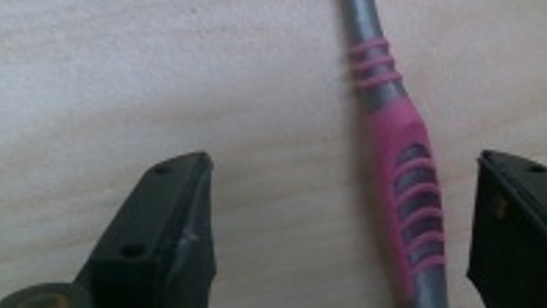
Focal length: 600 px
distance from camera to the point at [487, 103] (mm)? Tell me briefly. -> The camera is separated from the point at [487, 103] by 128 millimeters.
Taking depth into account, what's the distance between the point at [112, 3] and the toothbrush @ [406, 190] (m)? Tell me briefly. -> A string stretched from the point at [112, 3] to the toothbrush @ [406, 190] would measure 0.067 meters.
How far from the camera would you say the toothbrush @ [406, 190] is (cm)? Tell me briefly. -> The camera is separated from the toothbrush @ [406, 190] by 11.4 centimeters.
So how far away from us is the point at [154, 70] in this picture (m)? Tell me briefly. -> From the viewpoint of this photo, the point at [154, 70] is 0.118 meters away.
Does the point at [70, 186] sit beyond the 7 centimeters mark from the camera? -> yes
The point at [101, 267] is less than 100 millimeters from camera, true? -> yes
